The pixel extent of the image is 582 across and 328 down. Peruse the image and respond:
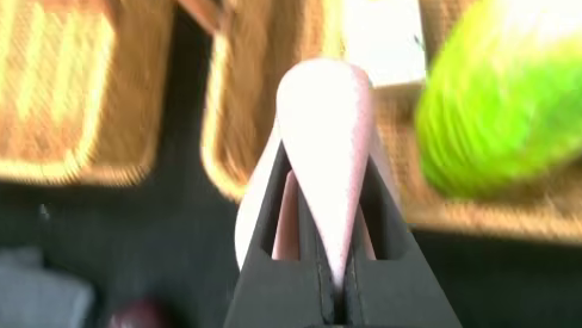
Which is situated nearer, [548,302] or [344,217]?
[344,217]

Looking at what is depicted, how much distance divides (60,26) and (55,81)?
0.044 m

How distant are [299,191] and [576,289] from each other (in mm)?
217

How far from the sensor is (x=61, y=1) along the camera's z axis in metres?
0.292

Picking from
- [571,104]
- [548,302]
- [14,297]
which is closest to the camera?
[571,104]

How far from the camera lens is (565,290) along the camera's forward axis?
223 mm

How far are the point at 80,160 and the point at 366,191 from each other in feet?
0.593

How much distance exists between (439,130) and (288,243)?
13.4cm

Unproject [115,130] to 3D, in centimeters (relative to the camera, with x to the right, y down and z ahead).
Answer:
(-10.7, -2.0, 23.4)

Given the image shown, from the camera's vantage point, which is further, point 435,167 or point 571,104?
point 435,167

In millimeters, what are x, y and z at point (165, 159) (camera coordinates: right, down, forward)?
(-91, -3, 279)

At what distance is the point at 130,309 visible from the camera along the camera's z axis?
0.798 ft

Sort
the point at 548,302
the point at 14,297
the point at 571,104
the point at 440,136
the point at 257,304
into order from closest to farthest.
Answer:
the point at 257,304 < the point at 571,104 < the point at 440,136 < the point at 548,302 < the point at 14,297

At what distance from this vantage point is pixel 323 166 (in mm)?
91

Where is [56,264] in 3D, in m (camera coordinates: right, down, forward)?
(-0.174, 0.075, 0.287)

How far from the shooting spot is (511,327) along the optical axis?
227 millimetres

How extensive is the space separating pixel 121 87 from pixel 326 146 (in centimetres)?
18.2

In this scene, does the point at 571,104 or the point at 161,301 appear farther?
the point at 161,301

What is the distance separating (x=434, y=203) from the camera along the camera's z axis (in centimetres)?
23.6

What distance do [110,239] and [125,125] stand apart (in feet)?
0.296

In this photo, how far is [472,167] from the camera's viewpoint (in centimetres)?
18.8

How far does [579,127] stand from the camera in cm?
16.9

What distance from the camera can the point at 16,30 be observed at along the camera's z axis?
0.302 meters
